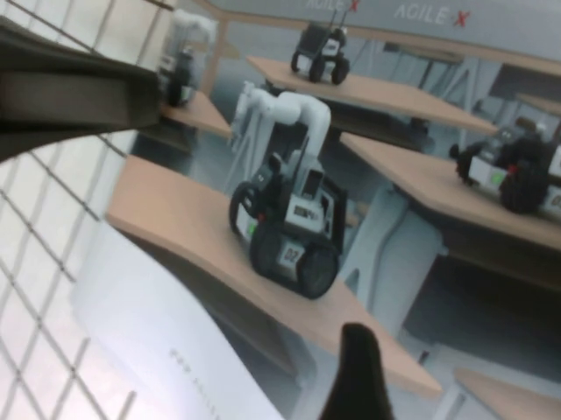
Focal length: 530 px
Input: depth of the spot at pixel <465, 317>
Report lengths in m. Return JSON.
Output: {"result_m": 0.150}
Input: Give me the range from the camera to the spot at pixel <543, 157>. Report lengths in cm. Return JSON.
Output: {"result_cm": 13.9}
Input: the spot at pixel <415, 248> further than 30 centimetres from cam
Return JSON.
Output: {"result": false}
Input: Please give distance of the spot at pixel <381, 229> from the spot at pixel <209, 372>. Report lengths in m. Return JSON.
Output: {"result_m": 0.084}
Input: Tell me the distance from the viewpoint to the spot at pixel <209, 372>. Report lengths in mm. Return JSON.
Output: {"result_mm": 195}
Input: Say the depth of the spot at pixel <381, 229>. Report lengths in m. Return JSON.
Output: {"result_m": 0.161}
